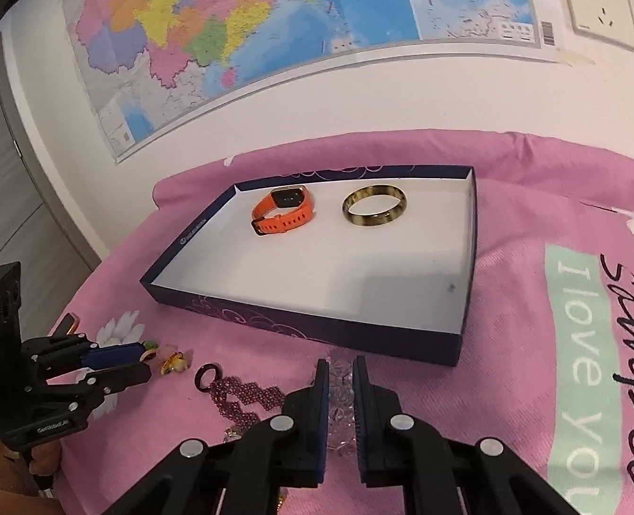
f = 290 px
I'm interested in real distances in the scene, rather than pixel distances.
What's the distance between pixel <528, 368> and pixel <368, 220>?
17.5 cm.
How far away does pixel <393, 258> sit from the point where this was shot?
21.5 cm.
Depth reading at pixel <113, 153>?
63.7 cm.
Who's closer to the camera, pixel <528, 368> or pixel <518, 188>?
Pixel <528, 368>.
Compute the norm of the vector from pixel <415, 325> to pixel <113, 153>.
86.6 cm.
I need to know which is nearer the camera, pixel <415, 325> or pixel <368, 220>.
Pixel <415, 325>.
